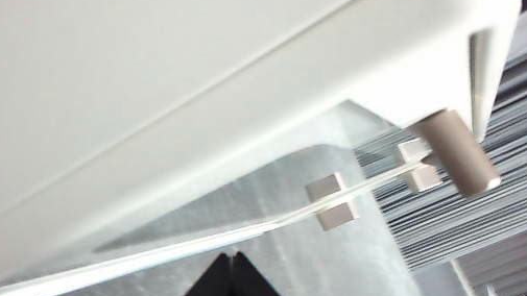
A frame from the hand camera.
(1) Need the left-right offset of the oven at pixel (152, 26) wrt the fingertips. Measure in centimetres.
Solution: Roughly 1.7 centimetres left for the oven at pixel (152, 26).
